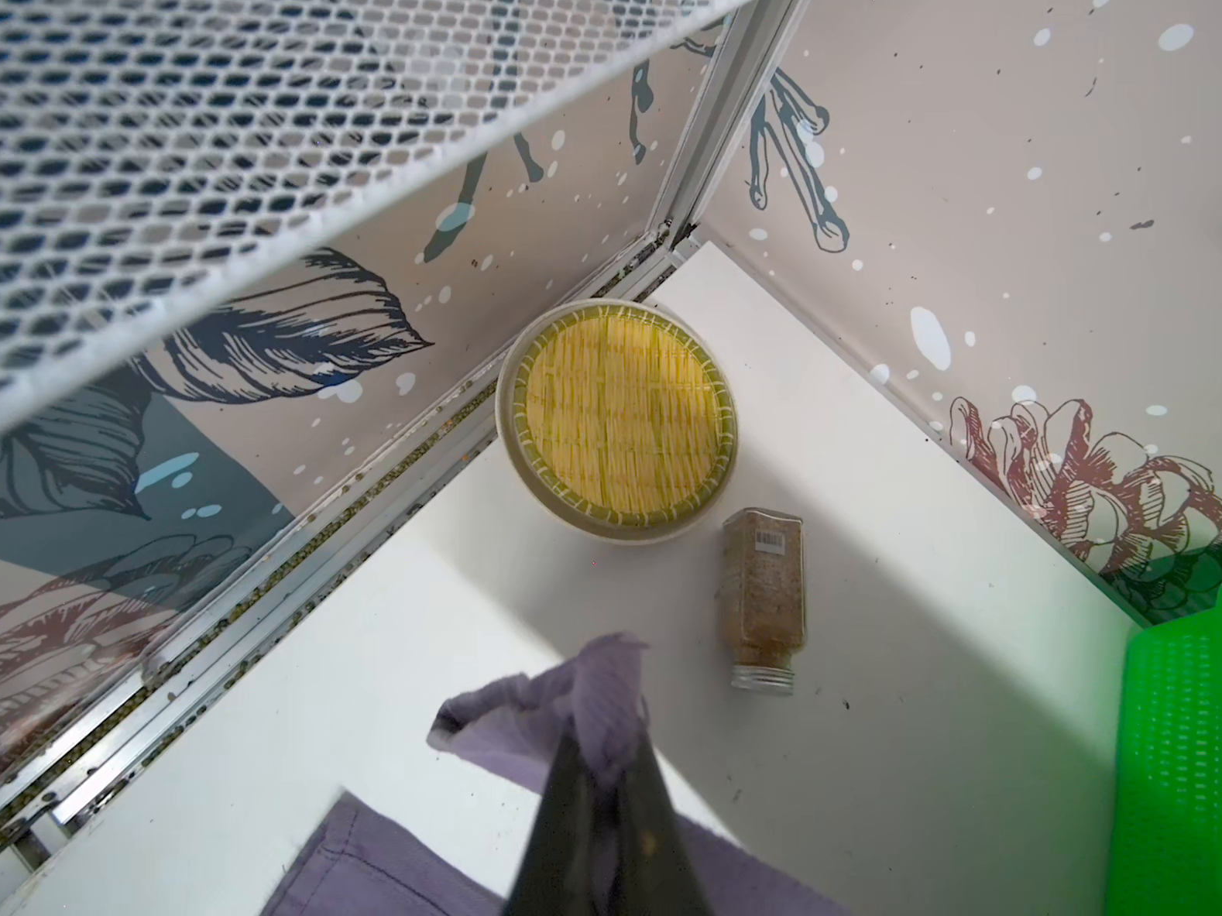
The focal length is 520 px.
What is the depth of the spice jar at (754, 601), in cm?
34.9
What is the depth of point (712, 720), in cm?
36.6
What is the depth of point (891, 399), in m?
0.541
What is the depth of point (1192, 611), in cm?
48.4
